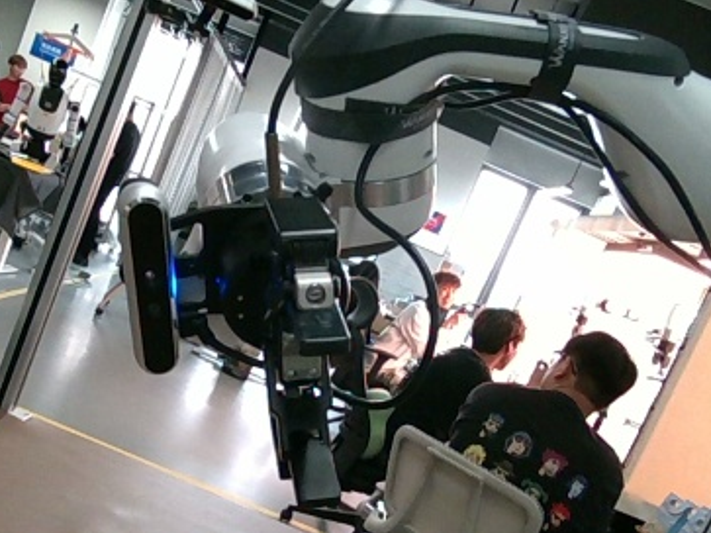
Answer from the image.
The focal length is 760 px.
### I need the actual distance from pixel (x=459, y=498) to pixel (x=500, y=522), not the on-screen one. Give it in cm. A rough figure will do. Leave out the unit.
11

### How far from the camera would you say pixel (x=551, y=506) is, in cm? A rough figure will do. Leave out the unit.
209

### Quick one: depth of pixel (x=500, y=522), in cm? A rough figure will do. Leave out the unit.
182

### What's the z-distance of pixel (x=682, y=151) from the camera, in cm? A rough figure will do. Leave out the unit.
46

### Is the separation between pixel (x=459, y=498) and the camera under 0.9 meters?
no

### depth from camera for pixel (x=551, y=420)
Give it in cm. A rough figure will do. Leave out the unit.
219

